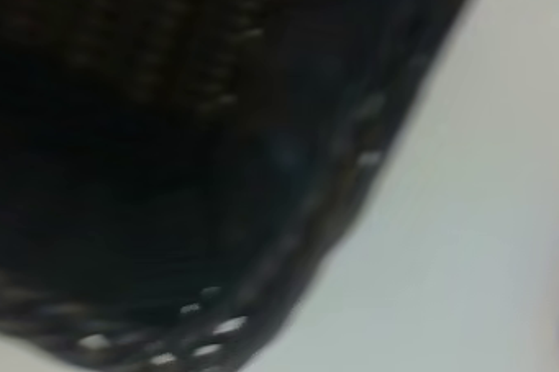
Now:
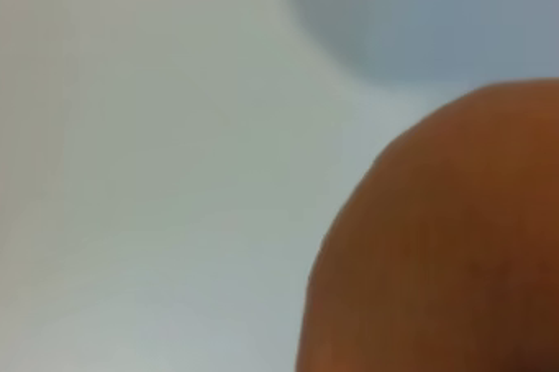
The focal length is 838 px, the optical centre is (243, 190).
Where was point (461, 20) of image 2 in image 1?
out of view
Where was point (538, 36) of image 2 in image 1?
out of view
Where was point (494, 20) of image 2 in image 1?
out of view
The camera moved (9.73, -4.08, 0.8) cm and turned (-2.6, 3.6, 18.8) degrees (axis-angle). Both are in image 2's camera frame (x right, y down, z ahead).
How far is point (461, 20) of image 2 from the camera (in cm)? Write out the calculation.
Match in image 1: out of view, so can't triangulate
Depth by eye ~ 29.4 cm
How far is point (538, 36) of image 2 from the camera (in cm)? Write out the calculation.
Match in image 1: out of view, so can't triangulate
Depth by eye ~ 29.5 cm
